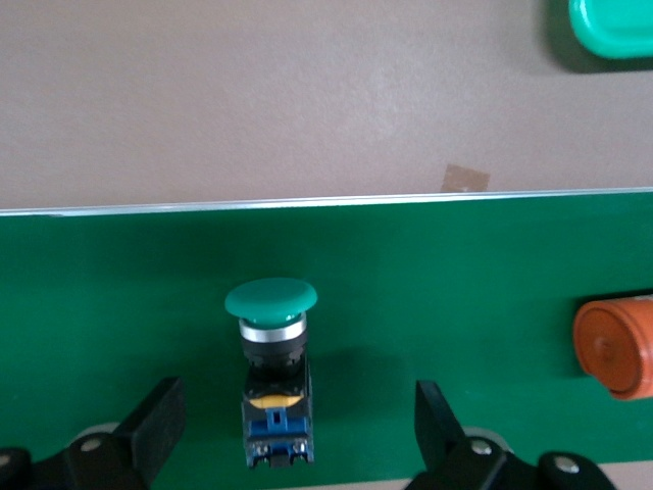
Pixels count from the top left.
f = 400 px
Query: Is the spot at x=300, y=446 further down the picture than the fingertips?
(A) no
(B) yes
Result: B
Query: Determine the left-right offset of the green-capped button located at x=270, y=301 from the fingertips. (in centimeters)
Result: 1.4 cm left.
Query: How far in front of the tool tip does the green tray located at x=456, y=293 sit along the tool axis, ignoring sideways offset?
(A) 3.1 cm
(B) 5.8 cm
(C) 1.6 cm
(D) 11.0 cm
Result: A
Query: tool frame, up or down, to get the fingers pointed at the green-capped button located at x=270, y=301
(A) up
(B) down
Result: A
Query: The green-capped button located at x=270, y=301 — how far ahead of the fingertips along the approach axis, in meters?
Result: 0.008 m.
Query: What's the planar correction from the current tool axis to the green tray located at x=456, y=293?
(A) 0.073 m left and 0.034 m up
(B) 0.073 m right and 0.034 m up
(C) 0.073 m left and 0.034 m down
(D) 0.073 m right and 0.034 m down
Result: B
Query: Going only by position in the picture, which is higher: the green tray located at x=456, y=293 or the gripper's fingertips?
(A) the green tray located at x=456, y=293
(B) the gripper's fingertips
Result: A
